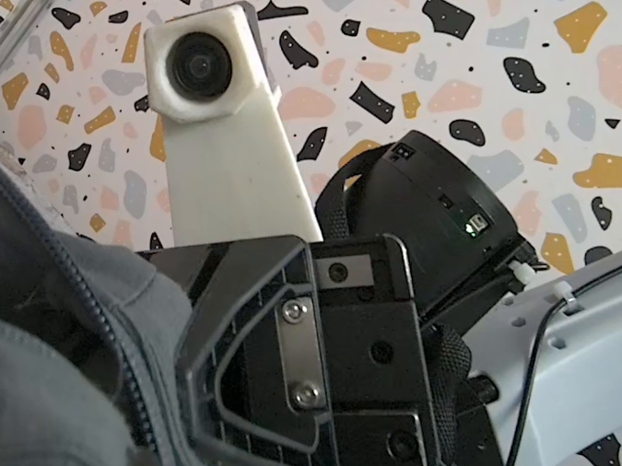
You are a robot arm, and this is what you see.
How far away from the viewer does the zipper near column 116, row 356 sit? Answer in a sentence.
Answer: In camera coordinates, the zipper near column 116, row 356 has a depth of 11.7 centimetres.
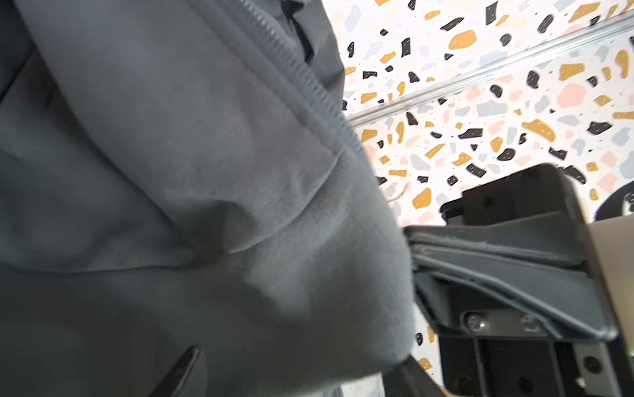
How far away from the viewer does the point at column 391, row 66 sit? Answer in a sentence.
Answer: In camera coordinates, the point at column 391, row 66 has a depth of 79.3 centimetres.
